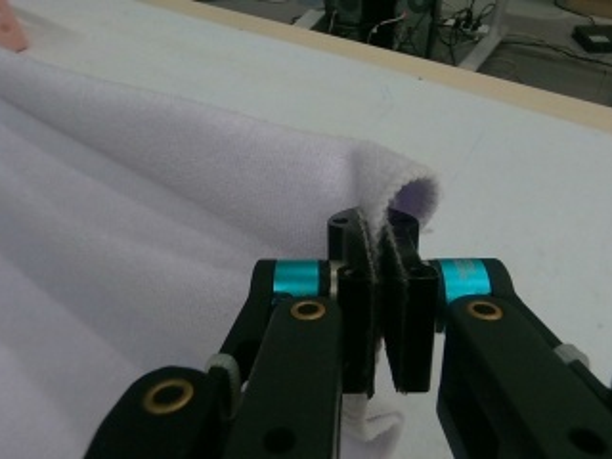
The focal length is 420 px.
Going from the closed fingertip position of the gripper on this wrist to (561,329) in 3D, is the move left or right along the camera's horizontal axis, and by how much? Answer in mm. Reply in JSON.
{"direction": "right", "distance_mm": 104}

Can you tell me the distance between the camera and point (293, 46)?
15.57 inches

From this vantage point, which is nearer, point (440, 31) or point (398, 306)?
point (398, 306)

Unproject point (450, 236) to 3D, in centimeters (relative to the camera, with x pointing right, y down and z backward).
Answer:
(8.0, 0.4, -22.7)

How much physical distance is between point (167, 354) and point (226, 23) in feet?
1.296

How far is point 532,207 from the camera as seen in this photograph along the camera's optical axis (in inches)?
9.35

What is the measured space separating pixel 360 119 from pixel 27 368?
0.812 feet

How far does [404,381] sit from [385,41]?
5.937 ft

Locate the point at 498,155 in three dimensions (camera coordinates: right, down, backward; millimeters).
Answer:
(129, -49, -271)

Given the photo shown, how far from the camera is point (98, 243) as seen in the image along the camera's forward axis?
220 mm

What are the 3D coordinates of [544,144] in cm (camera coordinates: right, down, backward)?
(16.4, -5.9, -27.7)

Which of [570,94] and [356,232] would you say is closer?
[356,232]

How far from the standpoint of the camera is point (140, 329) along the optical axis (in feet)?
0.652

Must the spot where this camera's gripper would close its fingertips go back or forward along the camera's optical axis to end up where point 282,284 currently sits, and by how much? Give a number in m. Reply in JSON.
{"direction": "back", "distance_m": 0.028}

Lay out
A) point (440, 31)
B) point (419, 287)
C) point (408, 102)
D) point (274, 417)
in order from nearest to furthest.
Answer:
point (274, 417)
point (419, 287)
point (408, 102)
point (440, 31)

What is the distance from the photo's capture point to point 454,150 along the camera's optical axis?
0.910ft

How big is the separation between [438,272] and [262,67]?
0.331m

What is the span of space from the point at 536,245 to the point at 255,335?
7.79 inches

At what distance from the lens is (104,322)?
0.203 metres

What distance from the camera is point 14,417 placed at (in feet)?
0.575

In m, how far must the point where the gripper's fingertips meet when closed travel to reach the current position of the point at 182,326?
0.116

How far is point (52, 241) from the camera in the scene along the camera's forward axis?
233 mm

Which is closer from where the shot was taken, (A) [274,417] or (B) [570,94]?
(A) [274,417]

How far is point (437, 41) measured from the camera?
69.58 inches

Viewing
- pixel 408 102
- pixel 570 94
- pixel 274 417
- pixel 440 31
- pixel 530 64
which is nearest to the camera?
pixel 274 417

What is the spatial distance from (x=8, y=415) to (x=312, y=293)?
0.167m

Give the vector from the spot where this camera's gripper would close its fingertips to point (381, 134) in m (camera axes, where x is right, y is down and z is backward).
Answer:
(0.039, -0.074, -0.181)
